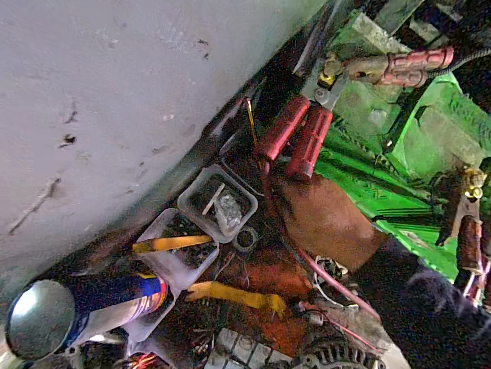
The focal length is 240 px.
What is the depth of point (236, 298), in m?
0.41
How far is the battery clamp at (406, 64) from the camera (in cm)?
31.4
